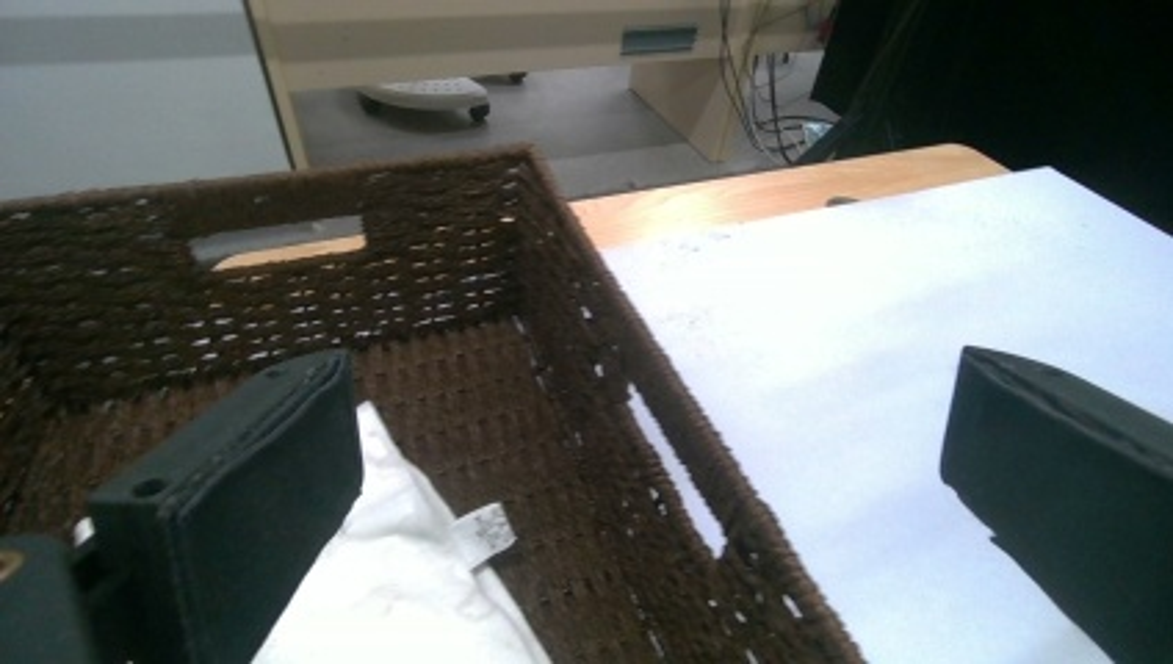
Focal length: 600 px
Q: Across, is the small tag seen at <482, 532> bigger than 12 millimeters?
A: yes
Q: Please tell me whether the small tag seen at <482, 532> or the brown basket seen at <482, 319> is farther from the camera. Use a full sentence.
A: In terms of distance to the camera, between the small tag seen at <482, 532> and the brown basket seen at <482, 319> the larger belongs to the brown basket.
